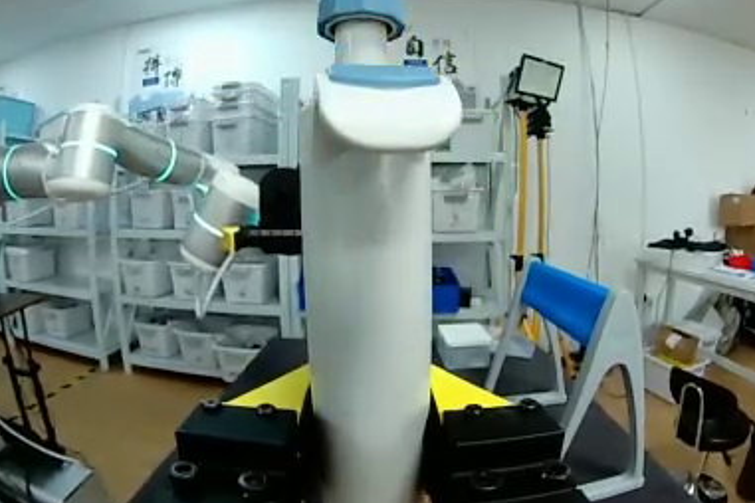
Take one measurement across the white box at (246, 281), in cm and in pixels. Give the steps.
Physical size: about 31.3 cm
Edges: (222, 281), (276, 281)
Size in the image = 276 - 222 = 54 px
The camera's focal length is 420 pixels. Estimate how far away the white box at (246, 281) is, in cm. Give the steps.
Depth = focal length * physical size / size in the image = 420 * 31.3 / 54 = 243.4 cm
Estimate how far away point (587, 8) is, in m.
2.62
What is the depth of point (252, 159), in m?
2.21
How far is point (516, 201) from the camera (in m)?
2.11
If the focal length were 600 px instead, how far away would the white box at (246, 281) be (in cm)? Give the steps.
Depth = focal length * physical size / size in the image = 600 * 31.3 / 54 = 347.8 cm
